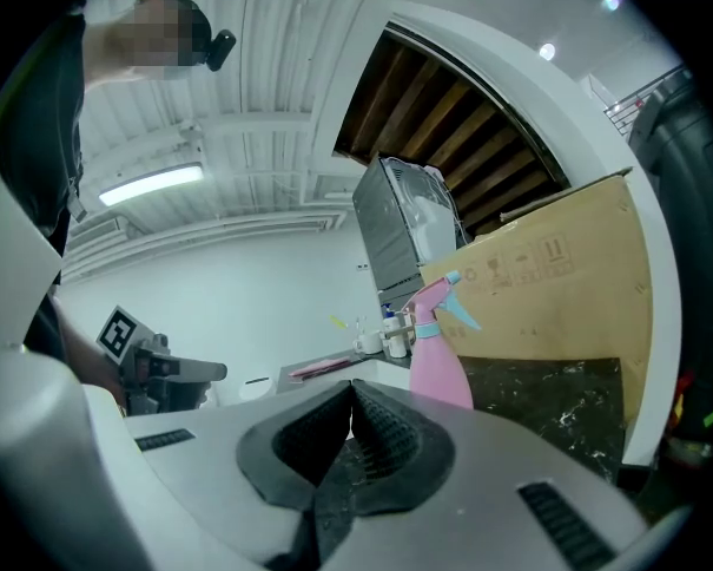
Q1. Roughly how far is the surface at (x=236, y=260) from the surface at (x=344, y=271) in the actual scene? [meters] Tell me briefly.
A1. Somewhere around 1.63 m.

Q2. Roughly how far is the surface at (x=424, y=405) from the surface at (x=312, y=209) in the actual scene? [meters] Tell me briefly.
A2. Somewhere around 2.70 m.

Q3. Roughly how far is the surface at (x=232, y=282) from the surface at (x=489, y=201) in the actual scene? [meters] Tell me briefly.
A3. Somewhere around 3.43 m.

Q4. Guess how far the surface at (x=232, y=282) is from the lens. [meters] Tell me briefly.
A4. About 2.17 m from the camera.

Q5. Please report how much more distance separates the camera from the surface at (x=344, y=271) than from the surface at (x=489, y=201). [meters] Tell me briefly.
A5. The surface at (x=344, y=271) sits 1.11 m further back.

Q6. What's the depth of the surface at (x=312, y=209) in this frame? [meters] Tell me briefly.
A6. Roughly 2.43 m from the viewpoint.

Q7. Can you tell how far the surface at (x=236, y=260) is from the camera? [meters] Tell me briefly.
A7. That's 2.25 m.

